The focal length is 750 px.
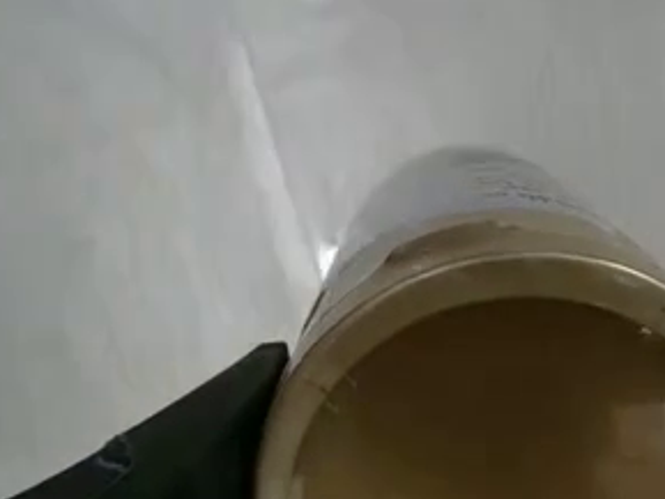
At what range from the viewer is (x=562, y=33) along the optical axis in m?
0.31

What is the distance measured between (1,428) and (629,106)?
0.999ft

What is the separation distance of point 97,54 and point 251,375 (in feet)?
0.92

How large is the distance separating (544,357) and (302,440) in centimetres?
2.8

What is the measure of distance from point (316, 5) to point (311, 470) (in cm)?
27.2

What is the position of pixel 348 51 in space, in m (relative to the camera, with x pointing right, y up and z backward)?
(0.008, 0.084, -0.321)

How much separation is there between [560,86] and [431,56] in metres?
0.06

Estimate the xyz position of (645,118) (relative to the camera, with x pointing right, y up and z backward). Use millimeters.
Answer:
(132, 56, -300)

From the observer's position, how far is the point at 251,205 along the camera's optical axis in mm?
328

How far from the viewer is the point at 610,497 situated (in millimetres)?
81

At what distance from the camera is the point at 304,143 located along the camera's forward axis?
324mm

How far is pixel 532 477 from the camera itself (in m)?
0.08

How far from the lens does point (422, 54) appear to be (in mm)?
316

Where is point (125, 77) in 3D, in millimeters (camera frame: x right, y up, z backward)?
(-87, 74, -337)

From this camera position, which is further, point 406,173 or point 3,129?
point 3,129

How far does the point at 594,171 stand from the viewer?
0.994 feet

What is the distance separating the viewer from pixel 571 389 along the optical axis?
0.259ft

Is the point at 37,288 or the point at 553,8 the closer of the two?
the point at 553,8

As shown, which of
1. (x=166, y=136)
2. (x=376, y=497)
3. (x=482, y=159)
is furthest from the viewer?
(x=166, y=136)

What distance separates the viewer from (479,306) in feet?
0.26

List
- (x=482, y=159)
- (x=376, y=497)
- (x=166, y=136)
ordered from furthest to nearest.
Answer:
(x=166, y=136)
(x=482, y=159)
(x=376, y=497)

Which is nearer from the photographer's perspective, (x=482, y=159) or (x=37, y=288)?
(x=482, y=159)

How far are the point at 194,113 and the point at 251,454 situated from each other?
265 mm
